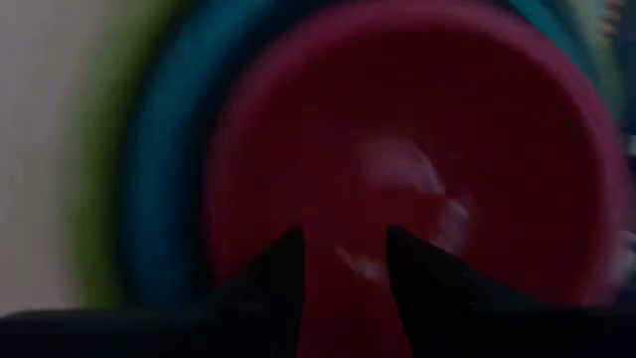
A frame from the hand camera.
> Quick one: fingertip distance to the magenta-red bowl @ <417, 179>, in millimetres? Tell me briefly.
62 mm, roughly.
